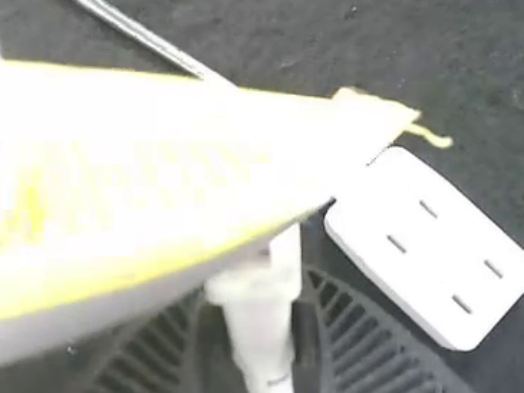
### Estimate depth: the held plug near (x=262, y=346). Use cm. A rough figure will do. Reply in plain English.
The estimated depth of the held plug near (x=262, y=346) from the camera is 11 cm.

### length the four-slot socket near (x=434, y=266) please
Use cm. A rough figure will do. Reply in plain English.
The estimate for the length of the four-slot socket near (x=434, y=266) is 5 cm.

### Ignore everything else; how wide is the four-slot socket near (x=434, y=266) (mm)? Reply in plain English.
The four-slot socket near (x=434, y=266) measures 31 mm across.

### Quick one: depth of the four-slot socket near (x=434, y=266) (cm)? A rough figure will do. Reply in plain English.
The four-slot socket near (x=434, y=266) is at a depth of 16 cm.

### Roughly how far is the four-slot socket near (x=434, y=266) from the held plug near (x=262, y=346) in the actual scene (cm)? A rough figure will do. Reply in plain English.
The Euclidean distance from the four-slot socket near (x=434, y=266) to the held plug near (x=262, y=346) measures 6 cm.

